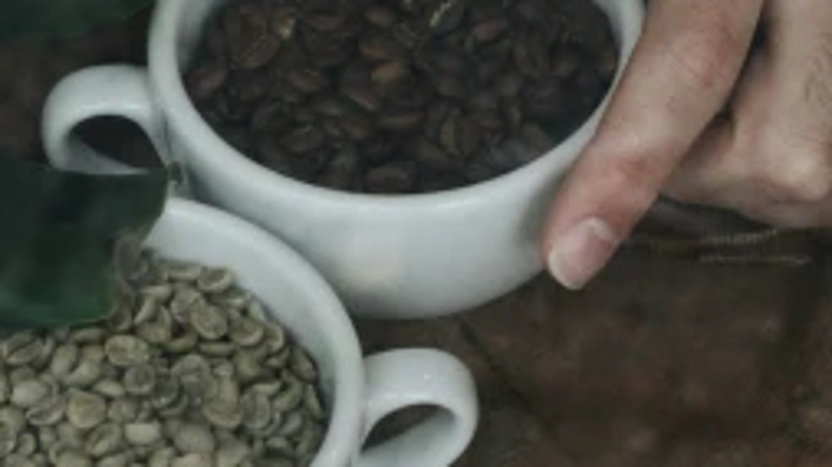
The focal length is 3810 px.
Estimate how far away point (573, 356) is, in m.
0.804
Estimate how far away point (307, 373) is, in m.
0.756
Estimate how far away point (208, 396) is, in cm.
74.5
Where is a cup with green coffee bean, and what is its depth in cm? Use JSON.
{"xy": [136, 455], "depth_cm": 73.4}
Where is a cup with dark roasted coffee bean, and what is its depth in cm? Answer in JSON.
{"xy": [383, 77], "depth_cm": 79.9}
